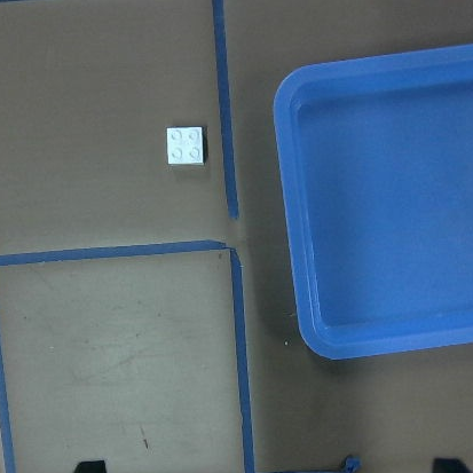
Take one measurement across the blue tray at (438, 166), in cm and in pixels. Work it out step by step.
Actual size ≈ 26.4 cm
Edge pixels: (431, 50), (466, 341)
Apparent size = √((466 - 431)² + (341 - 50)²) = 293 px
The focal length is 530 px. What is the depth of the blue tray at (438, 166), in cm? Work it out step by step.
Depth = focal length × actual size / apparent size = 530 × 26.4 / 293 = 47.8 cm
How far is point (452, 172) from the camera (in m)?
0.506
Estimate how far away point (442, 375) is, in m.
0.531
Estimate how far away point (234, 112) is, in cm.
49.9
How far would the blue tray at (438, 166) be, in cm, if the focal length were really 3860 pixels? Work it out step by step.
Depth = focal length × actual size / apparent size = 3860 × 26.4 / 293 = 347.8 cm
